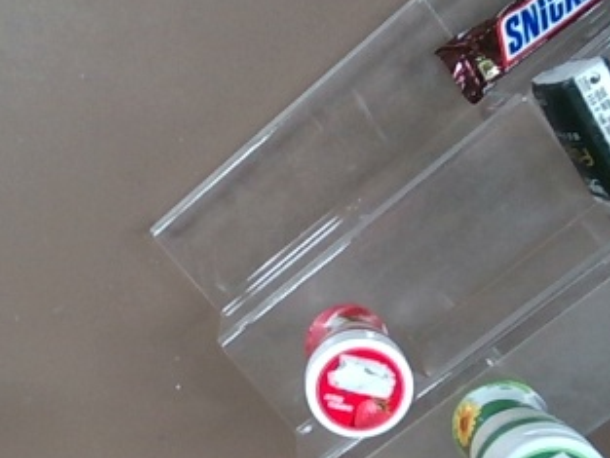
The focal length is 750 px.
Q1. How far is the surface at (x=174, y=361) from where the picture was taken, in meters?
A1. Around 0.553 m

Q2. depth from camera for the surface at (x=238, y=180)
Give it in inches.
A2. Around 21.1 in

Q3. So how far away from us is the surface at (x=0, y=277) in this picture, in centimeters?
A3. Around 54.1 cm

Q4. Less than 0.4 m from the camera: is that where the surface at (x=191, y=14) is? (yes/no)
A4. No

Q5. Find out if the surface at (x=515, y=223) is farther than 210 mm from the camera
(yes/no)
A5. Yes

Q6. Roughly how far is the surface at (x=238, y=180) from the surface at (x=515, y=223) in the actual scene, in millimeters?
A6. Around 190 mm

